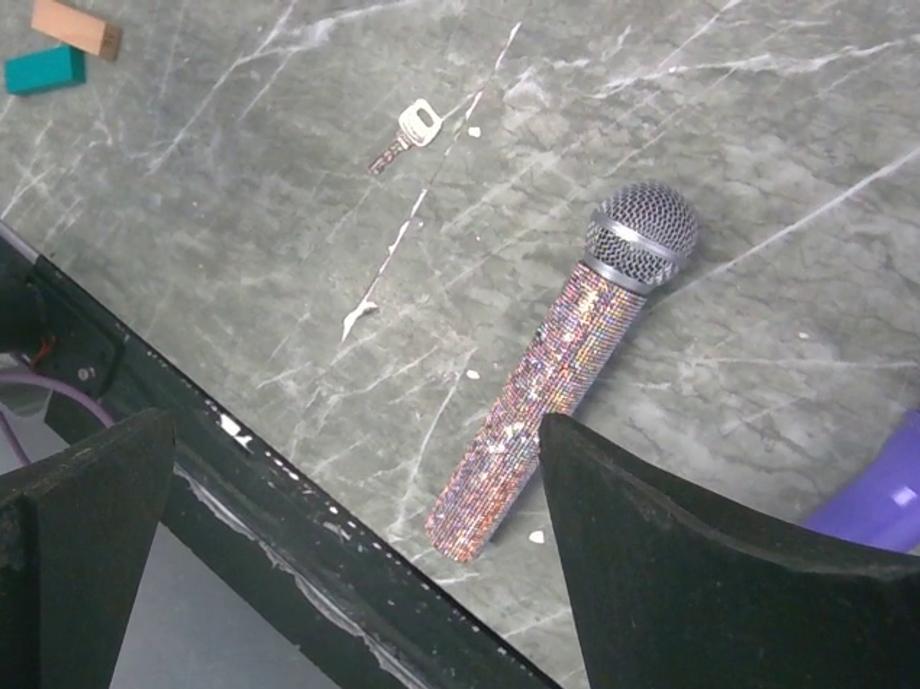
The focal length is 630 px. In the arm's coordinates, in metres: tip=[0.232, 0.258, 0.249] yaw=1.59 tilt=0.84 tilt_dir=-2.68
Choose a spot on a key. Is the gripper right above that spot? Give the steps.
Key: pixel (417, 119)
Going straight down, the gripper lands at: (535, 335)
Gap right in the picture ≈ -0.080 m
Gap up in the picture ≈ 0.123 m
Picture right, in the arm's axes = (cos(yaw), sin(yaw)) = (cos(1.59), sin(1.59)) = (-0.019, 1.000)
Picture up, in the arm's axes = (-sin(yaw), cos(yaw)) = (-1.000, -0.019)
Move = gap right * picture right + gap up * picture up = -0.080 * (-0.019, 1.000) + 0.123 * (-1.000, -0.019) = (-0.121, -0.082) m
New position = tip + move = (0.232, 0.258) + (-0.121, -0.082) = (0.111, 0.176) m
Length of the move = sqrt((-0.121)^2 + (-0.082)^2) = 0.146 m
Lined up (within 0.02 m)? 0.146 >= 0.02, so no
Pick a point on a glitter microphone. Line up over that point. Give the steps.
Glitter microphone: pixel (644, 223)
Going straight down, the gripper lands at: (535, 335)
Gap right in the picture ≈ 0.051 m
Gap up in the picture ≈ 0.056 m
Picture right, in the arm's axes = (cos(yaw), sin(yaw)) = (cos(1.59), sin(1.59)) = (-0.019, 1.000)
Picture up, in the arm's axes = (-sin(yaw), cos(yaw)) = (-1.000, -0.019)
Move = gap right * picture right + gap up * picture up = 0.051 * (-0.019, 1.000) + 0.056 * (-1.000, -0.019) = (-0.057, 0.050) m
New position = tip + move = (0.232, 0.258) + (-0.057, 0.050) = (0.175, 0.308) m
Length of the move = sqrt((-0.057)^2 + 0.050^2) = 0.076 m
Lined up before the move (within 0.02 m)? 0.076 >= 0.02, so no
